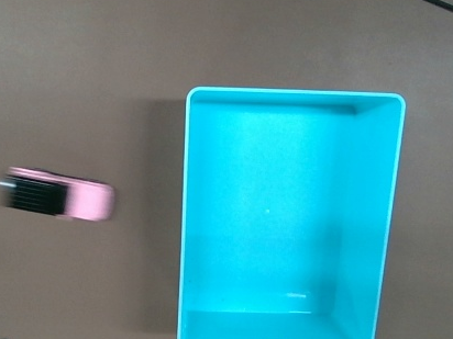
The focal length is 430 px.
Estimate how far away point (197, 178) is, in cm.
57.1
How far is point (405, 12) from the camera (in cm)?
53.6
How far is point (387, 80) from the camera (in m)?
0.552
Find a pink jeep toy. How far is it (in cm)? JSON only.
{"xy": [56, 198], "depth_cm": 56.2}
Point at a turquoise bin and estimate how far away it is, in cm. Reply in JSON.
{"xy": [290, 94], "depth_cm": 45.3}
